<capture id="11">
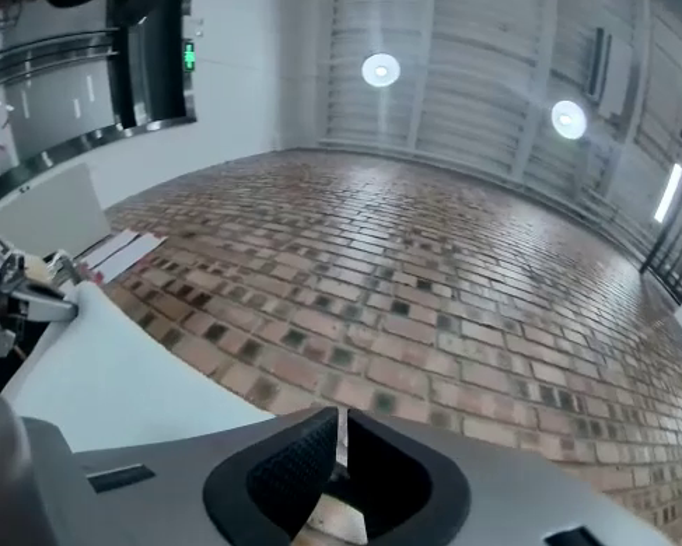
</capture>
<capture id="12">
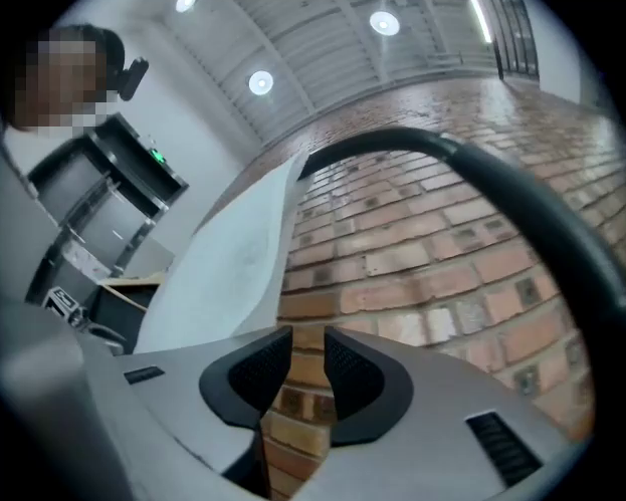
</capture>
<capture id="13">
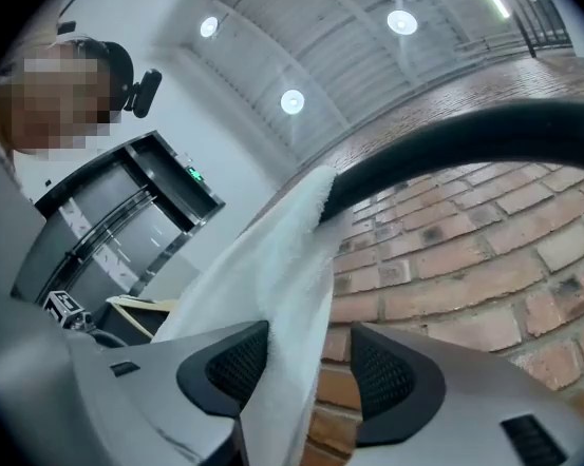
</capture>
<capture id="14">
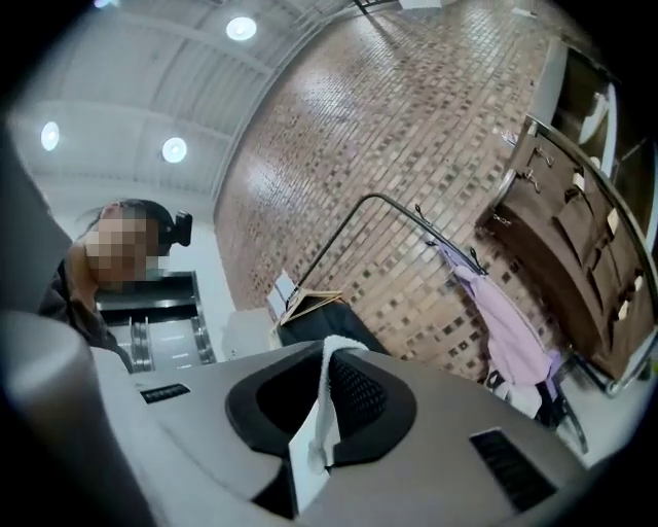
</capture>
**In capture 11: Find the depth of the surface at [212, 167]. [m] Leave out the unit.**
2.11

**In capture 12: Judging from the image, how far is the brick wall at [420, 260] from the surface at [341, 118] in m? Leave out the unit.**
1.92

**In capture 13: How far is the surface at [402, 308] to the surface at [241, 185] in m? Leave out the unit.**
3.43

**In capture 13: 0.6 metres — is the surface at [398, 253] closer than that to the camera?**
Yes

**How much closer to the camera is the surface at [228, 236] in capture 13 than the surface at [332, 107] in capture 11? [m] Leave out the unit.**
0.98

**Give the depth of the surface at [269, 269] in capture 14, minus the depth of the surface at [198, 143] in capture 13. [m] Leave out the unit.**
-1.14

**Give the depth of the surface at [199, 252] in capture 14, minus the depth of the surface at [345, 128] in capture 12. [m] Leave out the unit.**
1.59

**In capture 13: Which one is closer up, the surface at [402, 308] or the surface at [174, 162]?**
surface at [402, 308]

